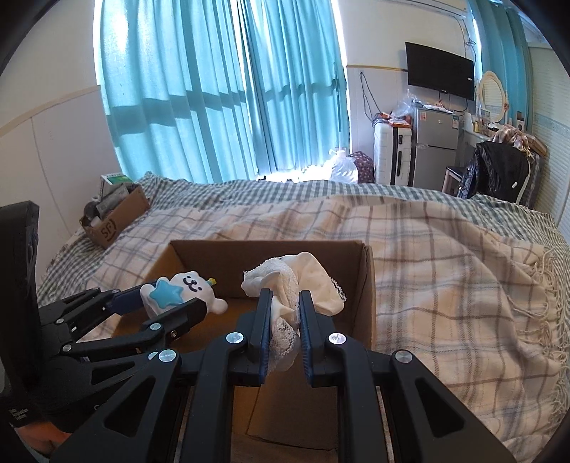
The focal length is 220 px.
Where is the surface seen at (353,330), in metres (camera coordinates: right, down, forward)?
(0.073, 0.096, 0.209)

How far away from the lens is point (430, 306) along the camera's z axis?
8.35 inches

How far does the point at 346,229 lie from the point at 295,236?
0.286 feet

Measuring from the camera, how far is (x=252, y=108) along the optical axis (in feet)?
6.187

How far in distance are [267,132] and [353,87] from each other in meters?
0.981

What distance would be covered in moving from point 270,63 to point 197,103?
1054 millimetres

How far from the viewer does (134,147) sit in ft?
2.595

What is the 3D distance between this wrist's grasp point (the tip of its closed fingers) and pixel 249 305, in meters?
0.161

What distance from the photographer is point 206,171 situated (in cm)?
139.0

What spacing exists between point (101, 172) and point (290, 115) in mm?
1852

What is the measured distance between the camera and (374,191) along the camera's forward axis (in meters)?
0.458

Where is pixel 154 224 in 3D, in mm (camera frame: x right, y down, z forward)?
(-308, -34, 454)

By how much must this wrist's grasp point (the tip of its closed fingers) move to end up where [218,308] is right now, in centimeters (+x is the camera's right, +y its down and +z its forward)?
(-5.8, 2.3, 4.6)

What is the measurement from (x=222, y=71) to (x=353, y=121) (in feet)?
4.127

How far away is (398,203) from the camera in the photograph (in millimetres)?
354

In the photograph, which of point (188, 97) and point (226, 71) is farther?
point (226, 71)

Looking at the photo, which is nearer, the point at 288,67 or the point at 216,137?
the point at 216,137

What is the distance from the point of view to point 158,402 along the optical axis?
0.128 feet

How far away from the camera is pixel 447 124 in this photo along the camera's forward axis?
1.210m

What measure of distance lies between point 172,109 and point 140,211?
758mm

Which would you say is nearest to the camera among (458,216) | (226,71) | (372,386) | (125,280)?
(372,386)

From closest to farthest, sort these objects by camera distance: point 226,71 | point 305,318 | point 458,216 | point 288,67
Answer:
1. point 305,318
2. point 458,216
3. point 226,71
4. point 288,67

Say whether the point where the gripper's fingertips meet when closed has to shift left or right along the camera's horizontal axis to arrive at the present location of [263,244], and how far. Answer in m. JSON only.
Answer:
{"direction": "left", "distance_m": 0.021}

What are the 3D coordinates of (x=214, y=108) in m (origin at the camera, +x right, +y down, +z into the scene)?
(-0.509, -0.944, 1.329)

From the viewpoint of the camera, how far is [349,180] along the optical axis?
4.926 ft

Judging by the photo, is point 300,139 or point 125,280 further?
point 300,139

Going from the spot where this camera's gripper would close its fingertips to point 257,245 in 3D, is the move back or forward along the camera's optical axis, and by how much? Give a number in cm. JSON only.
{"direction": "forward", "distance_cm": 8.4}
